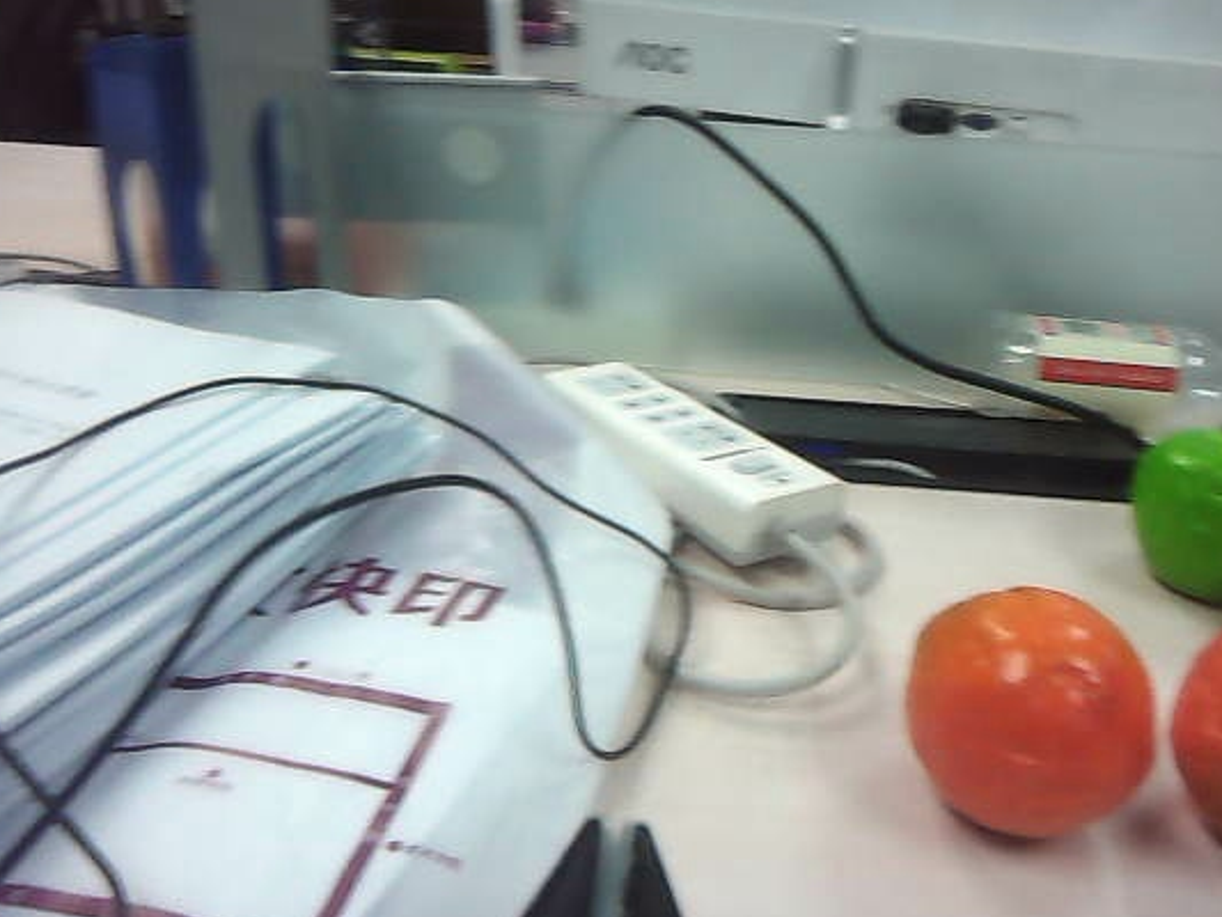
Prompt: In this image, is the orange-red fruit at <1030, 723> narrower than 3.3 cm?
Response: no

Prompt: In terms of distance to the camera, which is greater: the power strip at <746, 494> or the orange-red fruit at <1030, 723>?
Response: power strip

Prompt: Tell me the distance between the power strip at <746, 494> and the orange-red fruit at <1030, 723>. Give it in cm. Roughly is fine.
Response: 18

